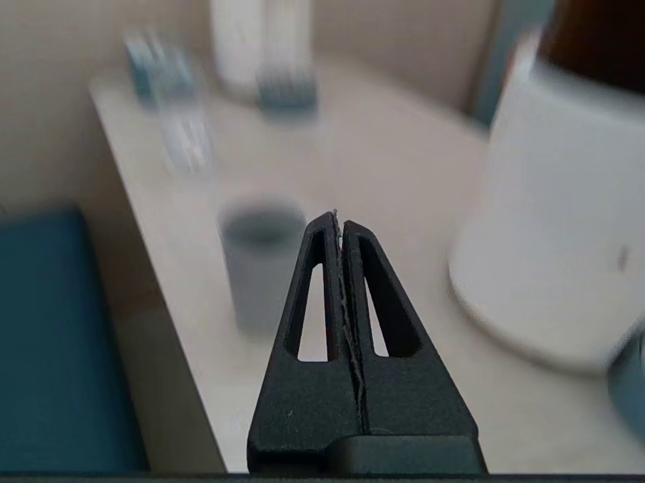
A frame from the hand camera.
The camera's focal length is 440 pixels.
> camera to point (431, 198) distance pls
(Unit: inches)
25.8 inches
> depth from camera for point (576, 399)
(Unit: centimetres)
39.6 centimetres
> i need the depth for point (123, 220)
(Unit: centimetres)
130.3 centimetres
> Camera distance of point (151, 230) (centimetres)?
55.4 centimetres
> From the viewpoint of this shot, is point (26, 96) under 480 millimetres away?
no
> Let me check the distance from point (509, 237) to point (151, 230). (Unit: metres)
0.418 metres
